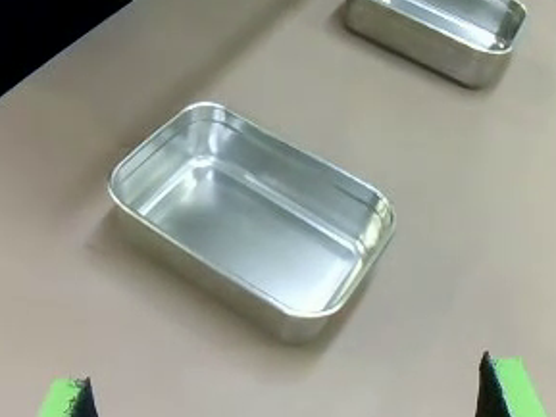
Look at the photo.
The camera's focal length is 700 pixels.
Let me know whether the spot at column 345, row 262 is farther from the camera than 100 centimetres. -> No.
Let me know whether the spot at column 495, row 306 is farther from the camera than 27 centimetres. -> Yes.
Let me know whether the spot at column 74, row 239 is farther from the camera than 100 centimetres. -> No.
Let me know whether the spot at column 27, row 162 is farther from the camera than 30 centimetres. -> Yes.
